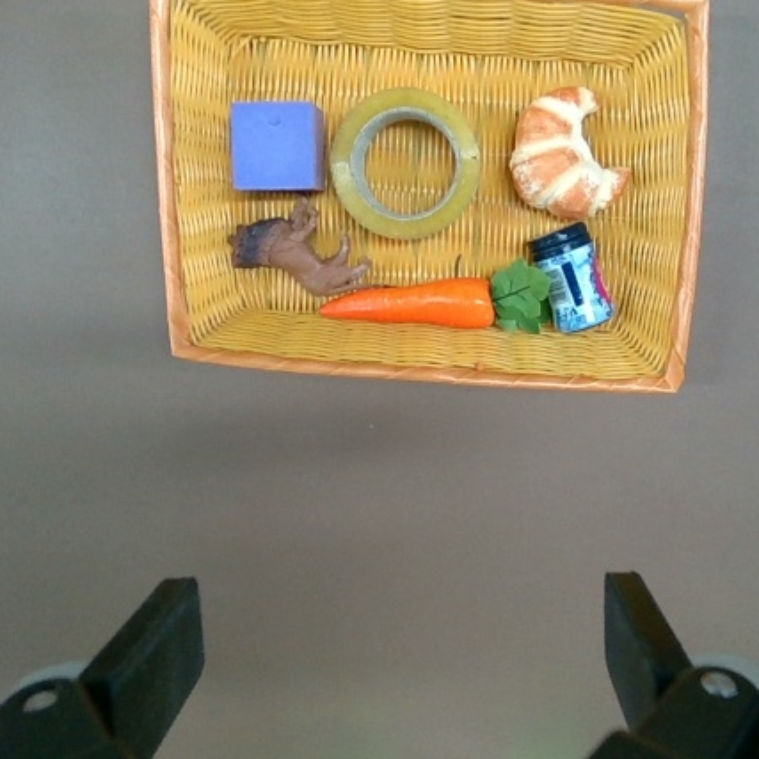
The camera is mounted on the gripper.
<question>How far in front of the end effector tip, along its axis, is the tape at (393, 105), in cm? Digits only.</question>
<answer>36.2</answer>
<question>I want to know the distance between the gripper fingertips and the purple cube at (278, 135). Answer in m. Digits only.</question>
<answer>0.405</answer>
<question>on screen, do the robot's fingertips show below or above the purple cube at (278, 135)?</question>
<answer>below</answer>
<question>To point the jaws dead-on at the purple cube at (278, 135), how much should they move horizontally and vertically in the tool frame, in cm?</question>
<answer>11.0 to the left, then 16.4 up</answer>
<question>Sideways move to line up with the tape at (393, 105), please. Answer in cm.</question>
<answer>2.7 to the left</answer>
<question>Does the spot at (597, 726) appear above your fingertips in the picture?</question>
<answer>no</answer>
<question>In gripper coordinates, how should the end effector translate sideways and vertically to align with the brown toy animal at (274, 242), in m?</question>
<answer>0.123 to the left, then 0.088 up</answer>
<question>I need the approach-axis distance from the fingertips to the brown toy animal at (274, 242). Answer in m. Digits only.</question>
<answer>0.388</answer>
